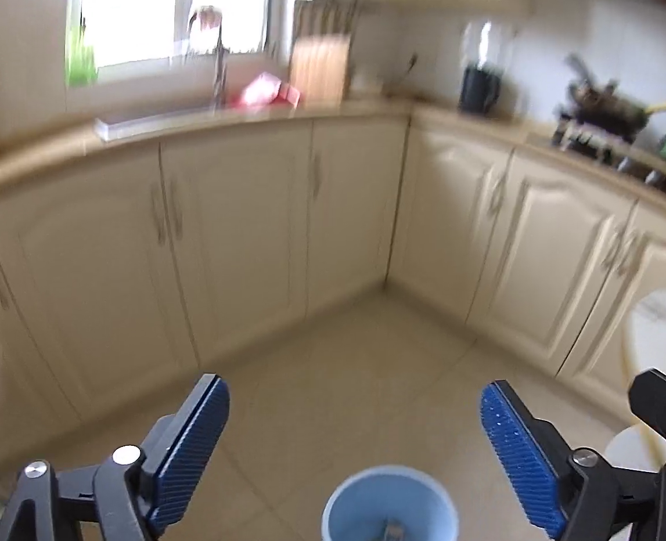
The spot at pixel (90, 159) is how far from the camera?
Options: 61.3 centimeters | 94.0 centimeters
61.3 centimeters
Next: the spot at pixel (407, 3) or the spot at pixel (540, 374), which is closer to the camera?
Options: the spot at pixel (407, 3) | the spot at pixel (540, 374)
the spot at pixel (540, 374)
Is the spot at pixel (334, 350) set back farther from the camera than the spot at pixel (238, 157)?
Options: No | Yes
Yes
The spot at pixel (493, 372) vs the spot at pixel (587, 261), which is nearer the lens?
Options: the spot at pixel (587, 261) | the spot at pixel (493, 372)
the spot at pixel (587, 261)
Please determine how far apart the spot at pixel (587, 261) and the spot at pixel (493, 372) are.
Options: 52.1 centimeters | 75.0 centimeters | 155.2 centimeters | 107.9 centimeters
52.1 centimeters
